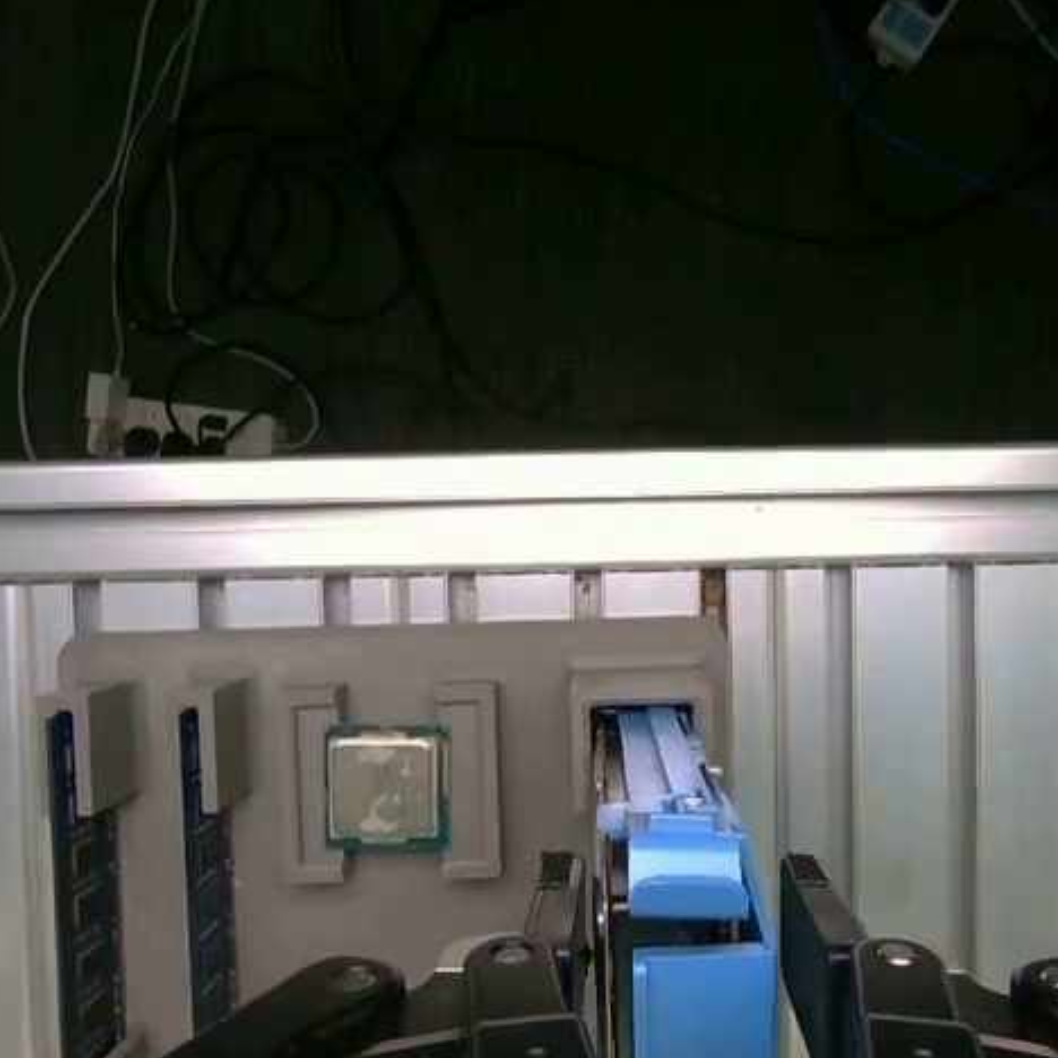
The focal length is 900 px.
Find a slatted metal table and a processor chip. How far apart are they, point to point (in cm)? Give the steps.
Slatted metal table: at (995, 740), depth: about 28.8 cm
Processor chip: at (387, 787), depth: about 26.4 cm
Offset across the image: about 19.0 cm
Depth offset = 28.8 - 26.4 = 2.4 cm
Straight-line distance = sqrt(offset across the image^2 + depth offset^2) = sqrt(19.0^2 + 2.4^2) = 19.2 cm
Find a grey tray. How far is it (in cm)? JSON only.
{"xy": [274, 672], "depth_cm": 27.4}
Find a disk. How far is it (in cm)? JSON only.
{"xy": [668, 772], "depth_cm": 18.1}
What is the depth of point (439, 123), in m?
1.10
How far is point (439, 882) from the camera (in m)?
0.28
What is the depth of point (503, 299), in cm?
110.6
